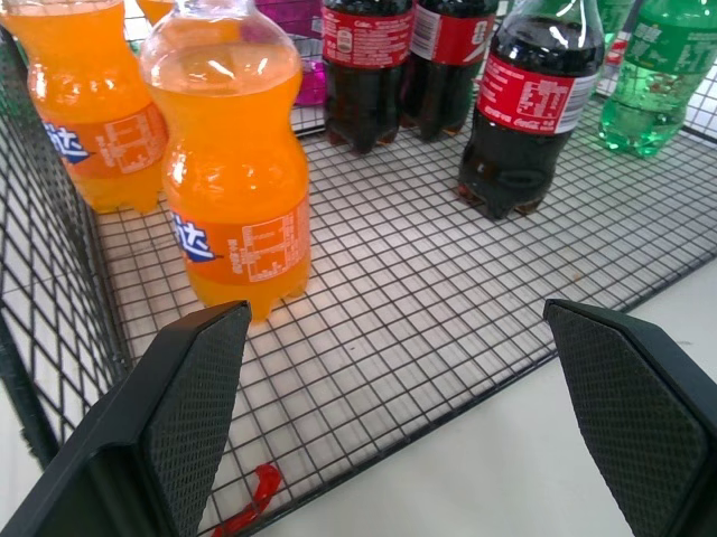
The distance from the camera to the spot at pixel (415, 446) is 7.2 inches.
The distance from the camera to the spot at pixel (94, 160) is 9.8 inches.
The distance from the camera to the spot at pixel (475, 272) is 10.2 inches.
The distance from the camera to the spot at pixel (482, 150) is 10.8 inches.
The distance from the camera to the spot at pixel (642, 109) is 13.3 inches.
